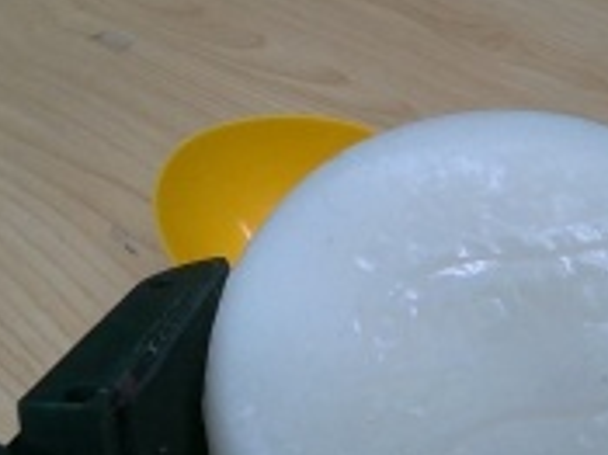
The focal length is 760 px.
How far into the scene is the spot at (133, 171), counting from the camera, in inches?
12.4
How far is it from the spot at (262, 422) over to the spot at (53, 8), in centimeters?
36.5
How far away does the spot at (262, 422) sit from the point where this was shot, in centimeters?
7.5
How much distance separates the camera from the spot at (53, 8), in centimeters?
39.8
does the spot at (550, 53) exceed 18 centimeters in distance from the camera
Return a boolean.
true
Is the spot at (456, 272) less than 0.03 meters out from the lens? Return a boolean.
false
